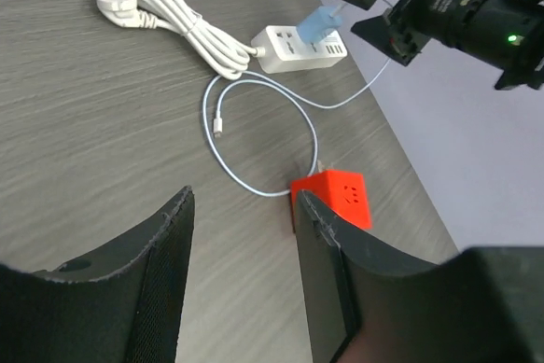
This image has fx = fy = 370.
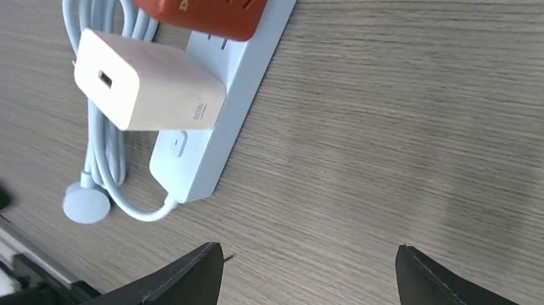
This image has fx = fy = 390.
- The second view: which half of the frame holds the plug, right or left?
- left
